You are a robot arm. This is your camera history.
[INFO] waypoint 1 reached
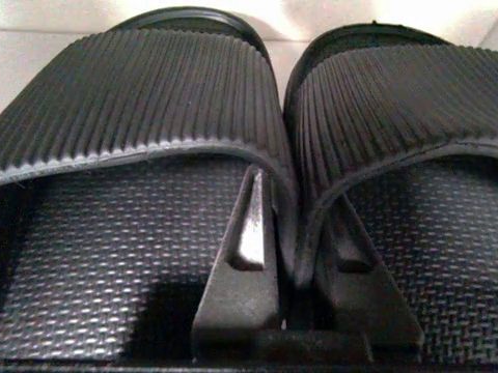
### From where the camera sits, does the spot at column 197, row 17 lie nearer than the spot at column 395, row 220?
No

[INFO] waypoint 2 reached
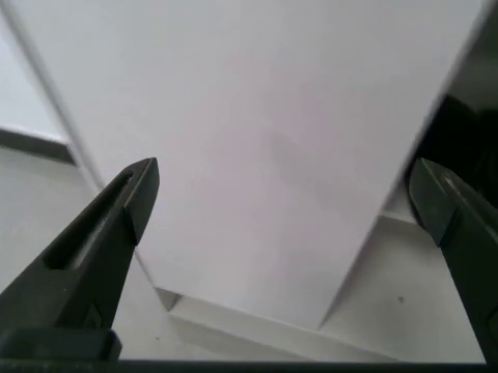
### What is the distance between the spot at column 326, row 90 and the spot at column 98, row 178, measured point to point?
25.6cm

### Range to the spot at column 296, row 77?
20.6cm

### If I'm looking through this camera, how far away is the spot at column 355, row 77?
19.5cm

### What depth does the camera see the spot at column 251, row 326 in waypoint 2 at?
63.0cm

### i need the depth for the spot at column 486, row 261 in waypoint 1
11.5cm

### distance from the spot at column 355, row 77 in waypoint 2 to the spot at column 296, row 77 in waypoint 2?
3.5cm

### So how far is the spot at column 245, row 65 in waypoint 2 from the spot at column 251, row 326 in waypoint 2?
53.8cm

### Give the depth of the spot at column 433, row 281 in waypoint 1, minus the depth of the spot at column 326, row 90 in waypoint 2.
-9.3cm

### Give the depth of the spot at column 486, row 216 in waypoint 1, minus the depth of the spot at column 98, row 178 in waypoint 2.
-23.1cm

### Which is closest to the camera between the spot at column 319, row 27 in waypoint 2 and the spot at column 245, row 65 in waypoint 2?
The spot at column 319, row 27 in waypoint 2

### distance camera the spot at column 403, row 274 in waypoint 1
11.5cm

